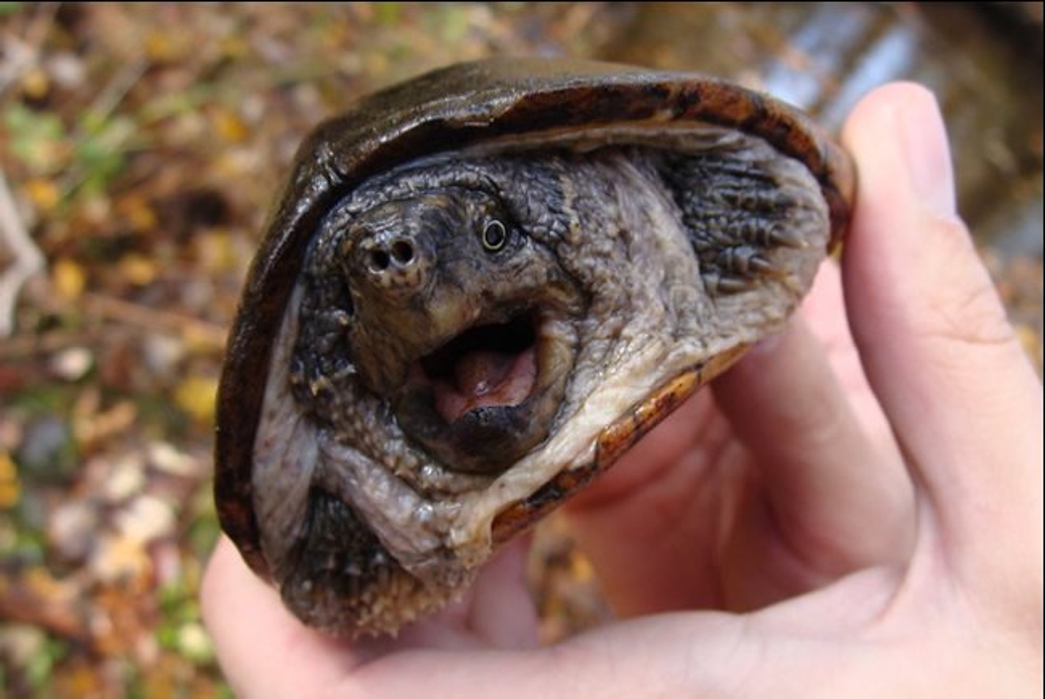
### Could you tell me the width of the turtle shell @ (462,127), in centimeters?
6

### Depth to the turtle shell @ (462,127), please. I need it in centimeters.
14

